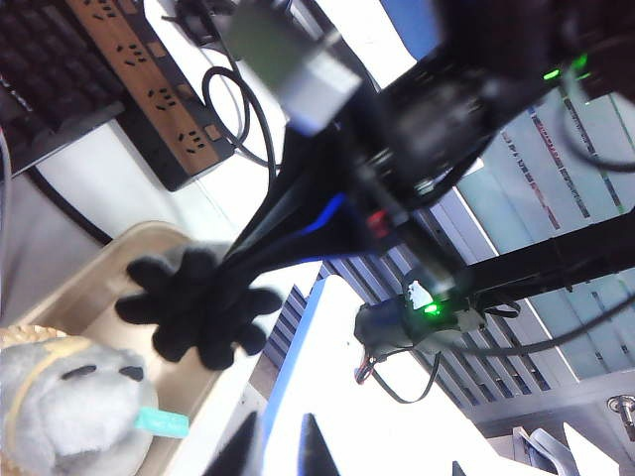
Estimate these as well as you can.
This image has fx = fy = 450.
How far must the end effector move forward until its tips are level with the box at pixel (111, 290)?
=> Roughly 190 mm ahead of the tips.
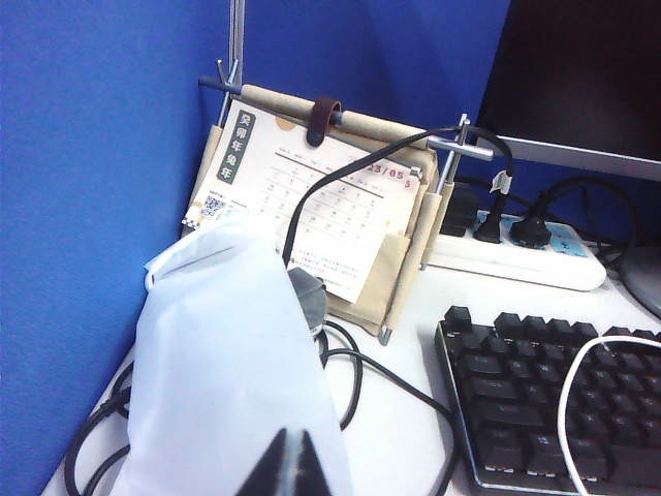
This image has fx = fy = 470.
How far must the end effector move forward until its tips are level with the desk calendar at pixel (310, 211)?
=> Roughly 268 mm ahead of the tips.
